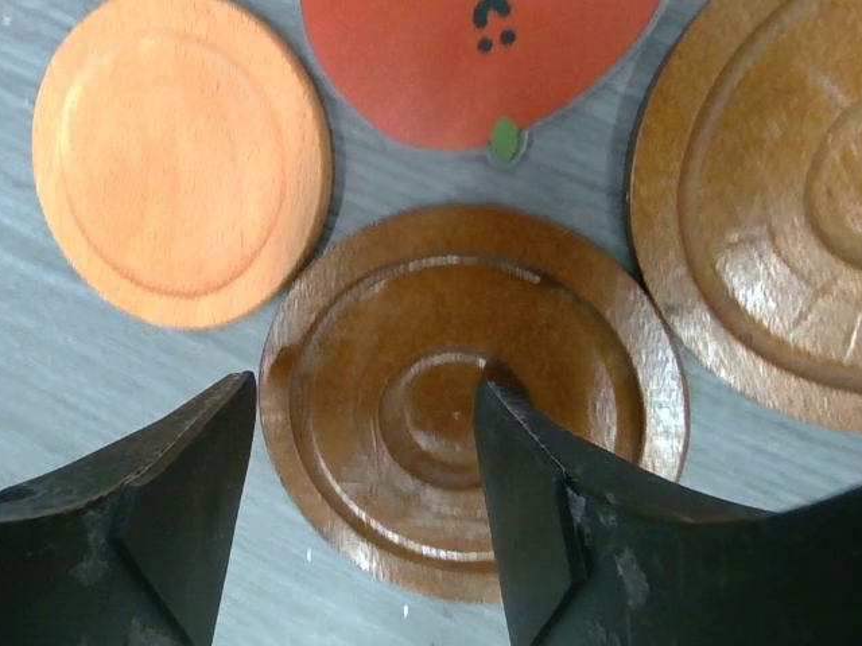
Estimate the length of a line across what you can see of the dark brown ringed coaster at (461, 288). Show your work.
True size ≈ 10.8 cm
Opposite edges: (297, 503), (629, 277)
Apparent size = √((629 − 297)² + (503 − 277)²) = 402 px
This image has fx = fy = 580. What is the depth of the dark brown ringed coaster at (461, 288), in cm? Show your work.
Distance = focal length × true size / apparent size = 580 × 10.8 / 402 = 15.6 cm
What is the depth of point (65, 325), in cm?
18.8
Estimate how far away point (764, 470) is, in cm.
14.4
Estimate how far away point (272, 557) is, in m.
0.19
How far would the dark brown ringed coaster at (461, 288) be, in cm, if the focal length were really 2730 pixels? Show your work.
Distance = focal length × true size / apparent size = 2730 × 10.8 / 402 = 73.3 cm
